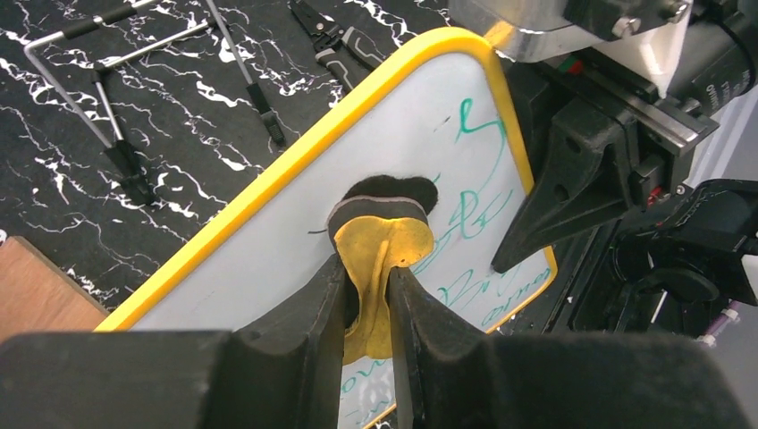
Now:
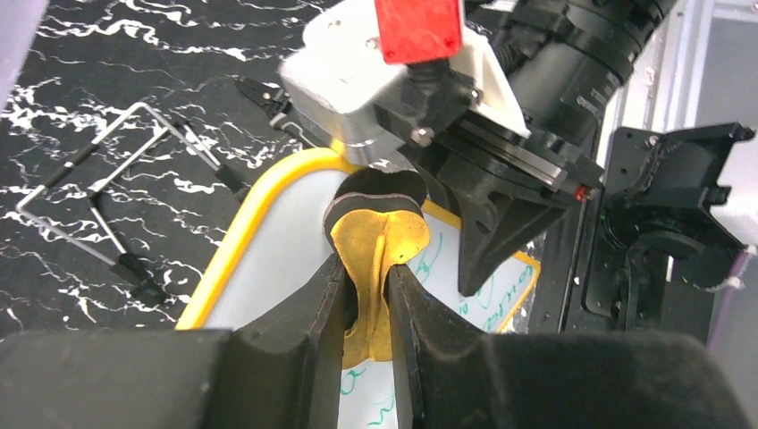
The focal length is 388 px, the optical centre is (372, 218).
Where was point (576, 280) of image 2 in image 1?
[569, 299]
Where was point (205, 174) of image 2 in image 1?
[231, 86]
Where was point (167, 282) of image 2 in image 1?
[160, 185]
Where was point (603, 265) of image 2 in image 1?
[599, 292]
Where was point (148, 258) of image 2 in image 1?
[146, 154]
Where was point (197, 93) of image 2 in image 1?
[245, 0]
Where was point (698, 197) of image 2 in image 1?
[735, 242]
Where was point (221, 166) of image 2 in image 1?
[252, 82]
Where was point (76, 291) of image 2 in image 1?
[55, 165]
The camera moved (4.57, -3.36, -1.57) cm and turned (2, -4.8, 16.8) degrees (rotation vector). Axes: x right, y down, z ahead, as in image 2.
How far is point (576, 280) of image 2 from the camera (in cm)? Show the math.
Same point in image 1: (569, 299)
Lens distortion: small
Without the rotation = (569, 299) rotated by (-2, 4.8, -16.8) degrees = (631, 249)
Shift in x = 631 − 576 = 55 px
Pixels from centre = 631 − 372 = 259 px
Depth = (focal length × move right − pixels from centre × move ahead) ÷ shift = (388 × 4.57 − 259 × (-1.57)) ÷ 55 = (1773.16 − (-406.63)) ÷ 55 = 2179.79 ÷ 55 = 39.6 cm
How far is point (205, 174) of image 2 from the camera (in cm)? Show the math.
Same point in image 1: (231, 86)
Lens distortion: small
Without the rotation = (231, 86) rotated by (-2, 4.8, -16.8) degrees = (239, 144)
Shift in x = 239 − 205 = 34 px
Pixels from centre = 239 − 372 = -133 px
Depth = (focal length × move right − pixels from centre × move ahead) ÷ shift = (388 × 4.57 − (-133) × (-1.57)) ÷ 34 = (1773.16 − 208.81) ÷ 34 = 1564.35 ÷ 34 = 46.0 cm
